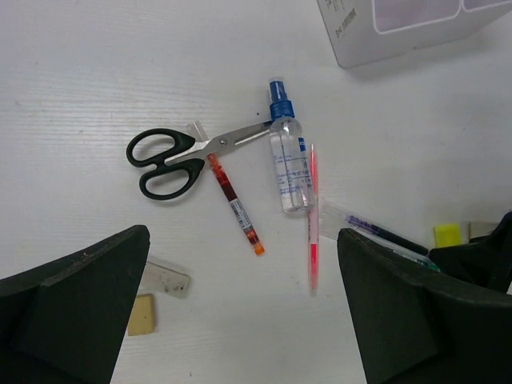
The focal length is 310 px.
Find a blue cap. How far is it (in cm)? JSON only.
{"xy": [282, 108], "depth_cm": 30.0}
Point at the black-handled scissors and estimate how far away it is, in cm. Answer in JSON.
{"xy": [187, 155], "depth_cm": 28.8}
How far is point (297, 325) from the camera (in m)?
0.31
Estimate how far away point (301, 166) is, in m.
0.29
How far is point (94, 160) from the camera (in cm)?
28.6
